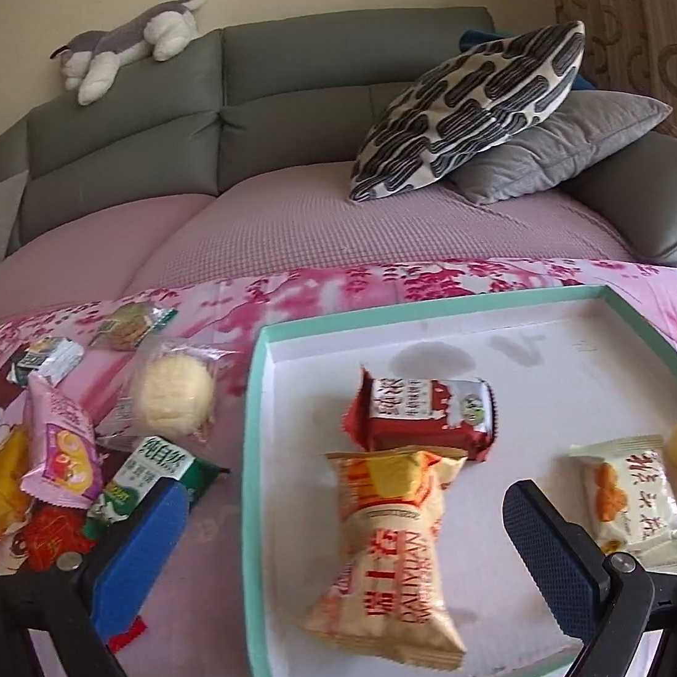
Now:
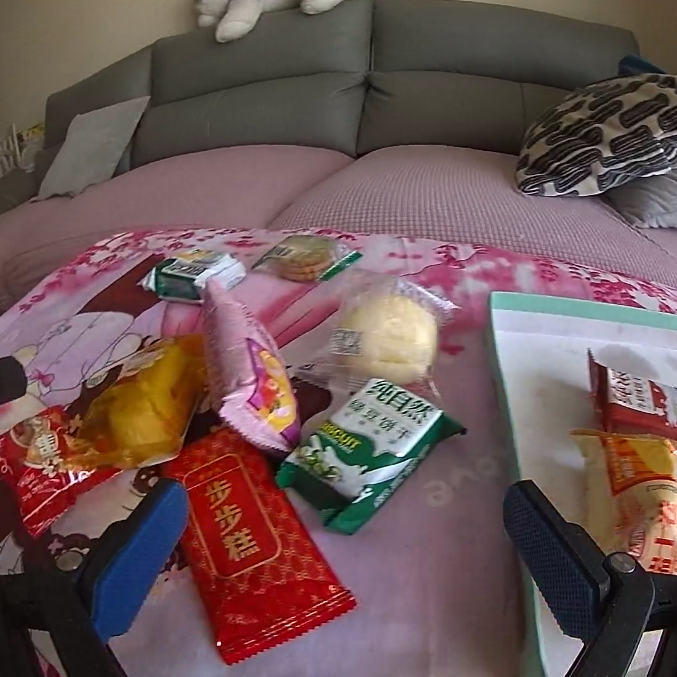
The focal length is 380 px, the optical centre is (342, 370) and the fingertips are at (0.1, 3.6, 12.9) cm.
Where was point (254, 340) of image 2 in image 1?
[54, 424]
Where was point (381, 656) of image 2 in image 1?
[167, 672]
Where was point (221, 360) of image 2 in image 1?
[33, 444]
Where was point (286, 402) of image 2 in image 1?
[80, 469]
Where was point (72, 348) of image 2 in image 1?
out of view
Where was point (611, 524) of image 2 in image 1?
[341, 554]
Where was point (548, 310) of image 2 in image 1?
[335, 328]
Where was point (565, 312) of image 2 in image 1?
[355, 326]
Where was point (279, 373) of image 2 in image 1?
[75, 447]
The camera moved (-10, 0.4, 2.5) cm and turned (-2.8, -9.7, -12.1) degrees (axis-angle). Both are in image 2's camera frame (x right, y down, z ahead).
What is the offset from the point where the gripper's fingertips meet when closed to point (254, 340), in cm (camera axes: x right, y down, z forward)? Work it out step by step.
Match in image 1: (54, 424)
Lens distortion: too large to triangulate
Depth ≈ 18.1 cm
Right of the camera = (x − centre x) × depth / focal length = (254 − 342) × 18.1 / 380 = -4.2 cm
Down from the camera = (y − centre y) × depth / focal length = (340 − 370) × 18.1 / 380 = -1.4 cm
From the fingertips = (right, down, depth) − fingertips = (-4.2, -1.4, 18.1) − (0.1, 3.6, 12.9) = (-4.3, -5.0, 5.2) cm
Would closing now pinch that exact spot? no
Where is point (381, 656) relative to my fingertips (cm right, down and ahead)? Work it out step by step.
Match in image 1: (167, 672)
Lens distortion: too large to triangulate
Depth ≈ 11.6 cm
Right of the camera ≈ 1.5 cm
Down from the camera ≈ 11.1 cm
From the fingertips = (right, down, depth) − fingertips = (1.5, 11.1, 11.6) − (0.1, 3.6, 12.9) = (1.4, 7.5, -1.3) cm
Would closing now pinch that exact spot? no
